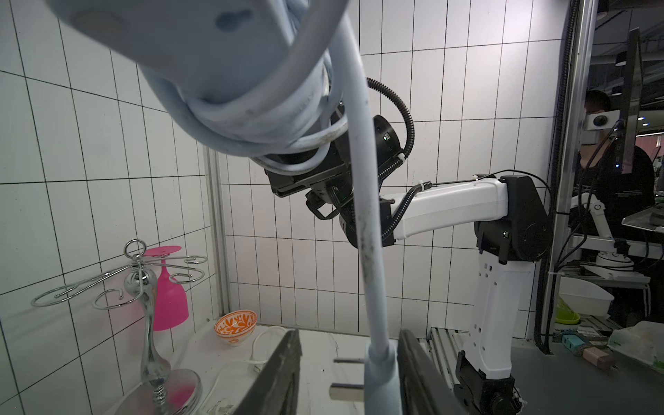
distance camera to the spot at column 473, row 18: 22 inches
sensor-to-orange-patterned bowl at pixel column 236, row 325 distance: 28 inches
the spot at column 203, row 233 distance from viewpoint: 30 inches
